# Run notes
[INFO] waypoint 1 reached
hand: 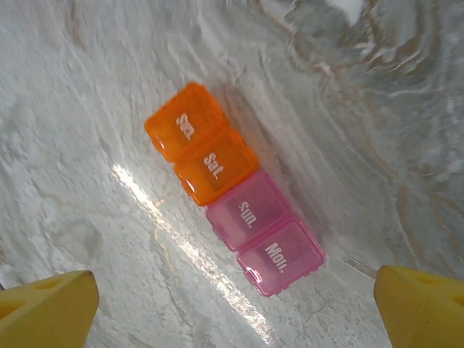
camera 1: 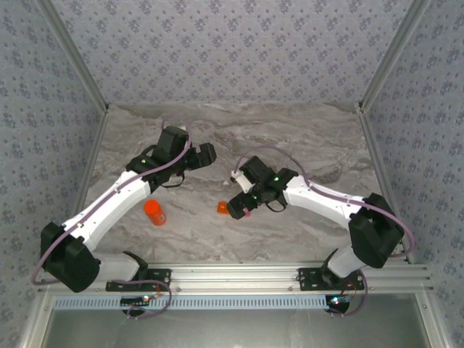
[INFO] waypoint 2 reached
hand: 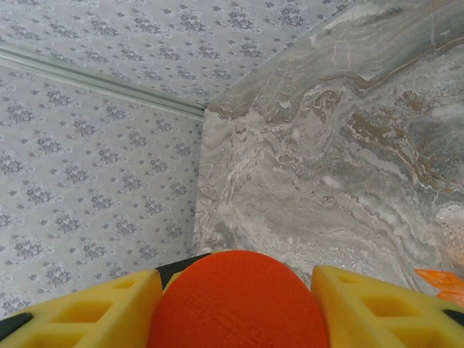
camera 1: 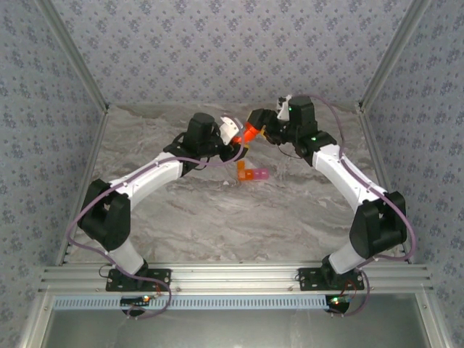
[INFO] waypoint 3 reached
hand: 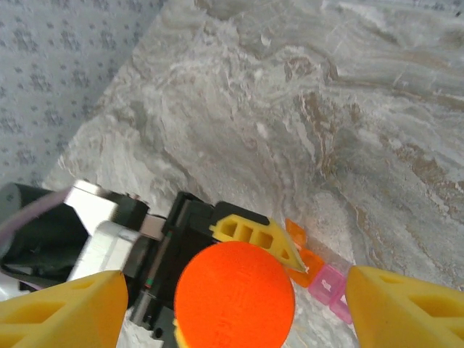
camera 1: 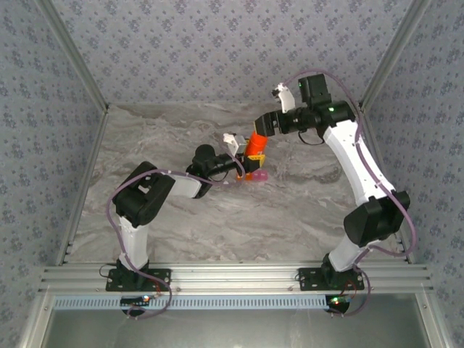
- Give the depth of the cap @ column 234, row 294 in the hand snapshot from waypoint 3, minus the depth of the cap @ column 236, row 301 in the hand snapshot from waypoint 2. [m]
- 0.035 m
